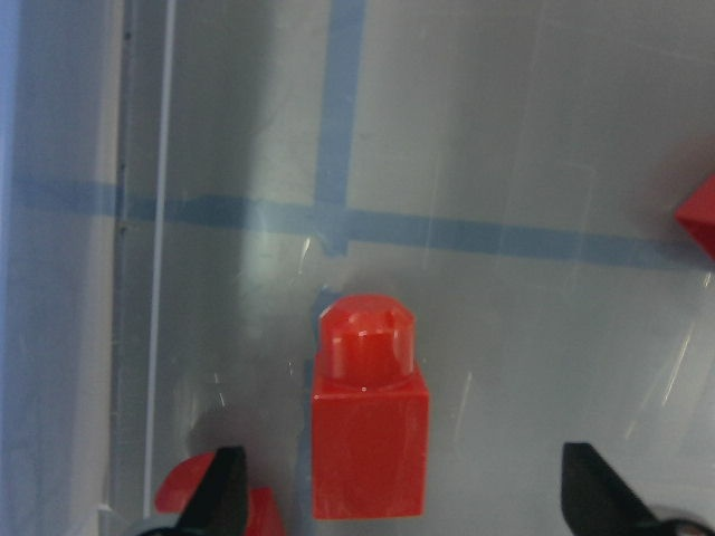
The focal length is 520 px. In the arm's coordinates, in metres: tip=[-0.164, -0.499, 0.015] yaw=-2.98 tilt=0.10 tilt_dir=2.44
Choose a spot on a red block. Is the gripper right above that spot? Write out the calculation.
Red block: at (369, 448)
Where the gripper would land: (400, 455)
Gap right in the picture ≈ -0.011 m
Gap up in the picture ≈ 0.017 m
Picture right, in the arm's axes = (cos(yaw), sin(yaw)) = (cos(-2.98), sin(-2.98)) = (-0.987, -0.161)
Picture up, in the arm's axes = (-sin(yaw), cos(yaw)) = (0.161, -0.987)
Move = gap right * picture right + gap up * picture up = -0.011 * (-0.987, -0.161) + 0.017 * (0.161, -0.987) = (0.014, -0.015) m
Target = tip + move = (-0.164, -0.499) + (0.014, -0.015) = (-0.150, -0.514) m
Distance to move = sqrt(0.014^2 + (-0.015)^2) = 0.021 m
Lined up (within 0.02 m)? 0.021 >= 0.02, so no
